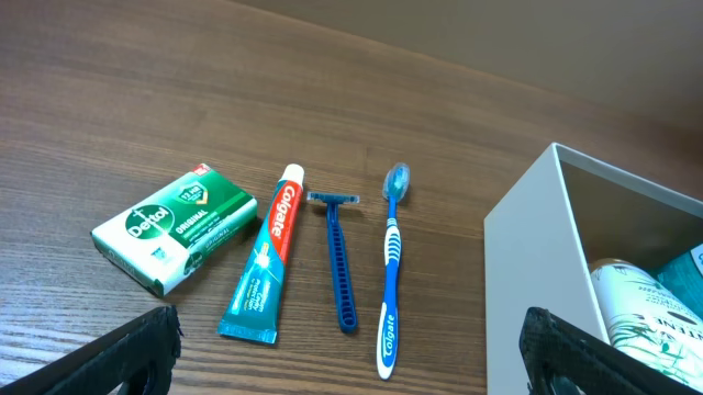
From the look of it, the green soap carton at pixel (157, 240) is 21.3 centimetres from the camera.
The true length of the green soap carton at pixel (157, 240), not its pixel size, is 8.5 centimetres.
To fit around the green soap carton at pixel (157, 240), the fingers should spread 5.3 centimetres.
